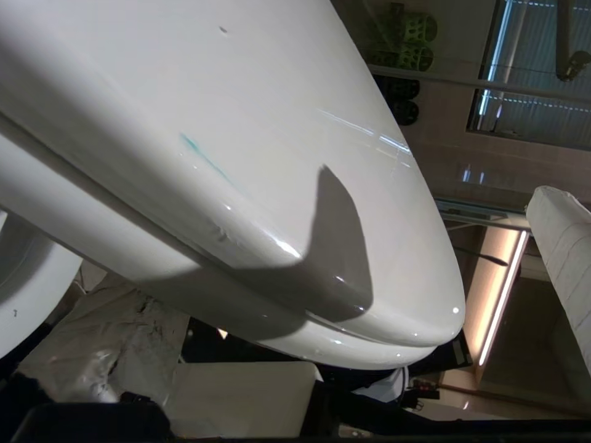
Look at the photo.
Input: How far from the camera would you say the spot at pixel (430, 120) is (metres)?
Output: About 1.665 metres.
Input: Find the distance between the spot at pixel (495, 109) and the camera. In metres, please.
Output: About 1.578 metres.
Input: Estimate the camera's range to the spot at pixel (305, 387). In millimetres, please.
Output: About 393 millimetres.
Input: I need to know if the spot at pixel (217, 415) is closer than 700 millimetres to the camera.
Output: Yes.
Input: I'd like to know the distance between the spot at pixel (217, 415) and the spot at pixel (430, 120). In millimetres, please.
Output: About 1537 millimetres.
